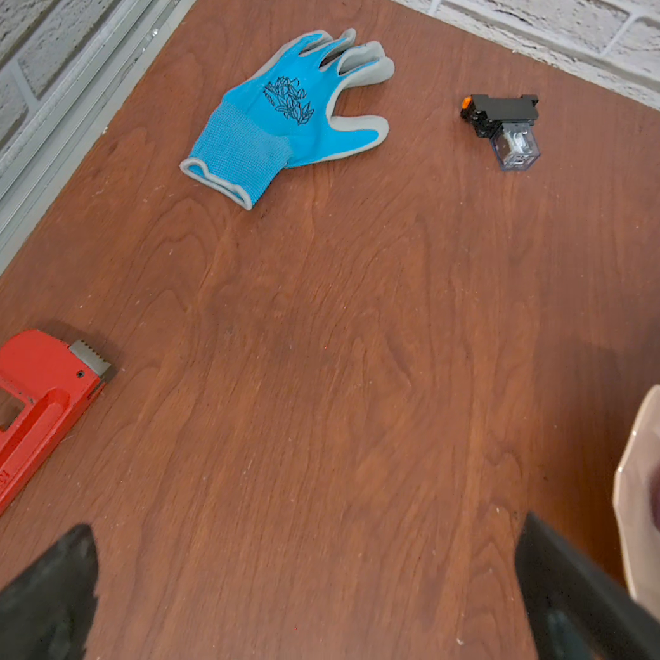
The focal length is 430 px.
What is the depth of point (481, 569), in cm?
26.6
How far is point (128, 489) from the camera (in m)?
0.252
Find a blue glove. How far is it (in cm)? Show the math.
Position in the image: (266, 130)
Opposite edges: (262, 67), (311, 163)
Apparent size = sqrt((311 - 262)^2 + (163 - 67)^2) = 108 px
Real size ≈ 9.4 cm
Depth = focal length * real size / apparent size = 430 * 9.4 / 108 = 37.4 cm
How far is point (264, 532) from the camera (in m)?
0.255
